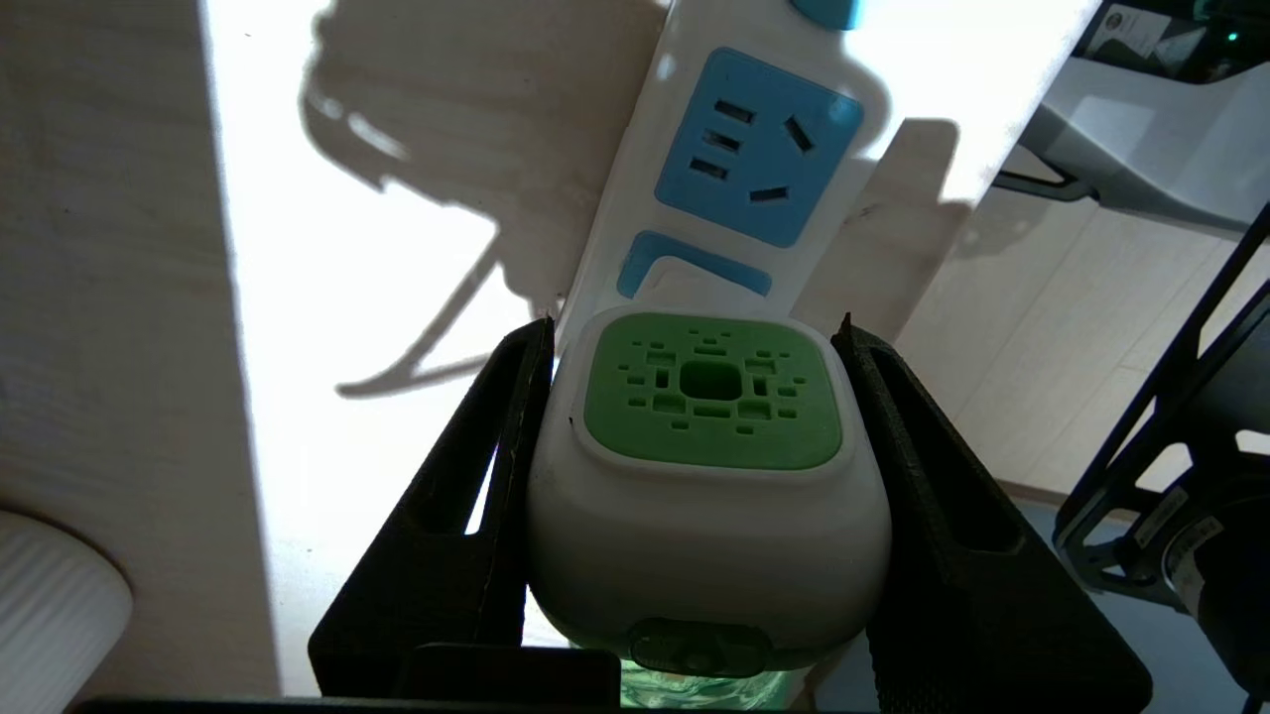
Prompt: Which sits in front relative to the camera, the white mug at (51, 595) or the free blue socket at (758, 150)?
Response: free blue socket

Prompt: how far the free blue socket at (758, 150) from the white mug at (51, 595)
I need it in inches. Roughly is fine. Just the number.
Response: 13

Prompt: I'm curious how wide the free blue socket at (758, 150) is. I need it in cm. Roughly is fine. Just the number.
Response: 4

